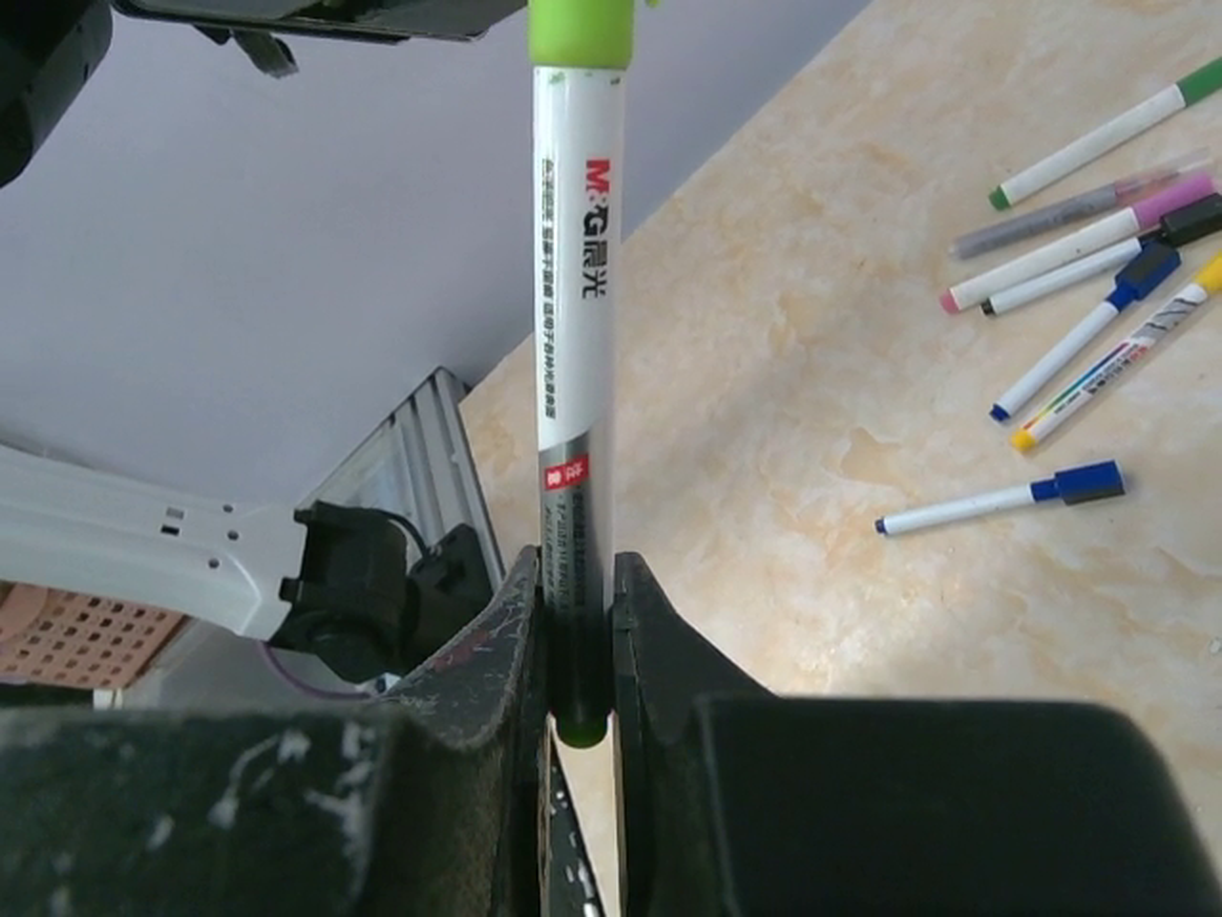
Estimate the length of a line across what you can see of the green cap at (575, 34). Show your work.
Real size ~ 1.1 cm
Edges: (529, 34), (632, 34)
Size in pixels = 632 - 529 = 103 px
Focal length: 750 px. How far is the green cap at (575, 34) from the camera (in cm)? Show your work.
Distance = focal length * real size / size in pixels = 750 * 1.1 / 103 = 8.0 cm
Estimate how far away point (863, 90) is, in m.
0.527
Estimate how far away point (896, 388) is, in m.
0.404
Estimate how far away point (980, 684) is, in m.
0.314
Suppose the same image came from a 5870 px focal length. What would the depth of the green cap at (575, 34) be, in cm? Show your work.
Distance = focal length * real size / size in pixels = 5870 * 1.1 / 103 = 62.7 cm
